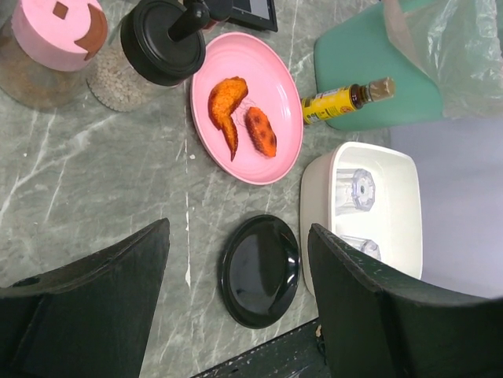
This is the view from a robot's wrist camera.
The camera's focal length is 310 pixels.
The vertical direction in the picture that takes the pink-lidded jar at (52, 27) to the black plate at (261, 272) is down.
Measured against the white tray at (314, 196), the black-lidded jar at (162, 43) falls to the left in the image.
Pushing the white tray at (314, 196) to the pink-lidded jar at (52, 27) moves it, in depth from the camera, closer
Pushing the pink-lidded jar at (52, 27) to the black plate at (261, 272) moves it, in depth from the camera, farther
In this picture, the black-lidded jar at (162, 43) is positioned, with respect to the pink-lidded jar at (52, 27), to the right.
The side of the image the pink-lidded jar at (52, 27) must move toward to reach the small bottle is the right.
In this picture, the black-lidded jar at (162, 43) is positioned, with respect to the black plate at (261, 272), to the left.
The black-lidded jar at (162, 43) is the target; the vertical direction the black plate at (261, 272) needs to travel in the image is up.
